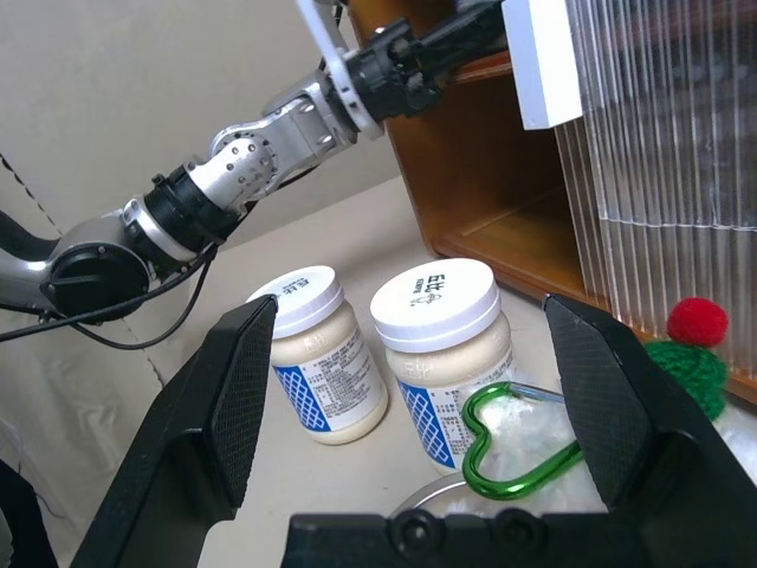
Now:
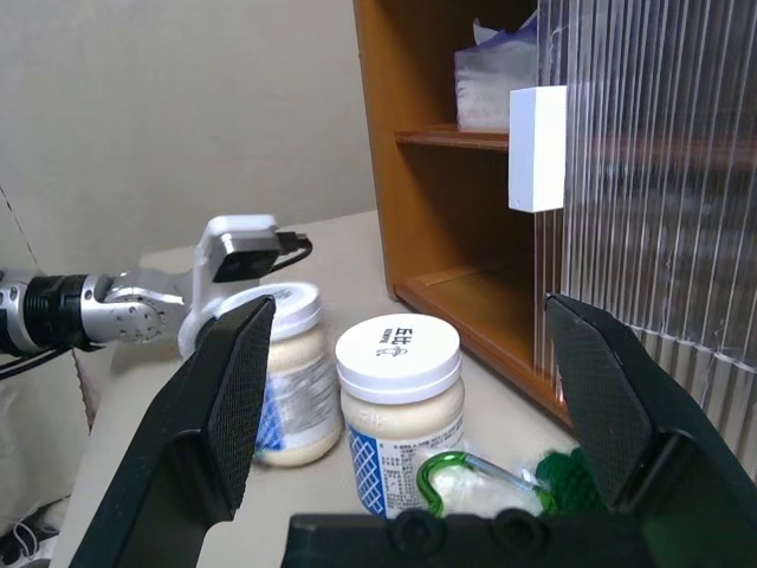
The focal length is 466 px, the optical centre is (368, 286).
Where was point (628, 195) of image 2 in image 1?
[650, 83]
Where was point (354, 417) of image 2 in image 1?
[401, 371]
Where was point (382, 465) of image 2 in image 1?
[438, 414]
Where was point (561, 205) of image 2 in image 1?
[580, 113]
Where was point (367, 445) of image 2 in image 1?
[419, 397]
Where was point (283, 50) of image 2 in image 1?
[283, 34]
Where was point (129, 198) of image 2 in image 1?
hidden
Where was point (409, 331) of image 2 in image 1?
[441, 277]
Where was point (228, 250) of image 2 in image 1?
moved
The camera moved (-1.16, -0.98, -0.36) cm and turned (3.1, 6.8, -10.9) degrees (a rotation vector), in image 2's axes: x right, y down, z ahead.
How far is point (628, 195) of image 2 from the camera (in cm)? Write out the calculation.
Same point in image 1: (650, 83)
Lens distortion: small
With the camera's turn undone = (650, 83) rotated by (-3.1, -6.8, 10.9) degrees = (603, 171)
Parallax in x = 603 - 628 = -25 px
Pixels from centre = 603 - 368 = 235 px
Depth = (focal length · move right - pixels from centre · move ahead) / parallax = (466 · (-1.16) - 235 · (-0.36)) / (-25) = (-540.56 - (-84.6)) / (-25) = -455.96 / (-25) = 18.2 cm
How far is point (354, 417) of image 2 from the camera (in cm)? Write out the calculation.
Same point in image 1: (401, 371)
Lens distortion: small
With the camera's turn undone = (401, 371) rotated by (-3.1, -6.8, 10.9) degrees = (327, 397)
Parallax in x = 327 - 354 = -27 px
Pixels from centre = 327 - 368 = -41 px
Depth = (focal length · move right - pixels from centre · move ahead) / parallax = (466 · (-1.16) - (-41) · (-0.36)) / (-27) = (-540.56 - 14.76) / (-27) = -555.32 / (-27) = 20.6 cm
